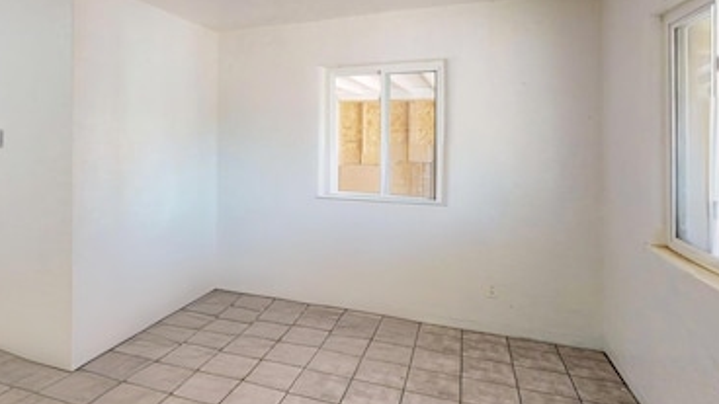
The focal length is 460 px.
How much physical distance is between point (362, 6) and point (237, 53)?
4.27ft

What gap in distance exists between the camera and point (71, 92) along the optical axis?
2.49m

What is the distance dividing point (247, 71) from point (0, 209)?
2.41 m

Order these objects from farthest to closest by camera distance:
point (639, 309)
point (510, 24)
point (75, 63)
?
1. point (510, 24)
2. point (639, 309)
3. point (75, 63)

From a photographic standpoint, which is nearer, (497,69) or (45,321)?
(45,321)

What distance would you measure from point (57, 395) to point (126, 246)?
1.07 meters

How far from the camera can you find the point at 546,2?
3581mm

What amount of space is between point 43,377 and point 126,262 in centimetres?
90

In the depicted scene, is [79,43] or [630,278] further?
[630,278]

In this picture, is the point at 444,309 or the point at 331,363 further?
the point at 444,309

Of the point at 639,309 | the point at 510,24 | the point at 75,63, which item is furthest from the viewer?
the point at 510,24

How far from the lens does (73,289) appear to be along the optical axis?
2588mm

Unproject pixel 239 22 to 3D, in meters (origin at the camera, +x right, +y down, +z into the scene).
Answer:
(-1.10, -1.61, 3.86)

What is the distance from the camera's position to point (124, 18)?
9.57 ft

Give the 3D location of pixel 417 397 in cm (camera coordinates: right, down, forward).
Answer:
(28, 111, 279)

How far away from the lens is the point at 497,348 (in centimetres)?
358

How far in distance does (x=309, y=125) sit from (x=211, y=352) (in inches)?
82.2

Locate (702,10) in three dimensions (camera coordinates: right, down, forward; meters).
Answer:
(1.43, -0.85, 2.34)

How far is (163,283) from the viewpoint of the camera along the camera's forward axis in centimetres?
356

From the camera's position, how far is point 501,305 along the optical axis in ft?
12.5

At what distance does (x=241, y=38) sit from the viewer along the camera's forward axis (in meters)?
4.14

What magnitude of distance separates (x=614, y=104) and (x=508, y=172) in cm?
77

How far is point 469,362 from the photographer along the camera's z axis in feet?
10.9
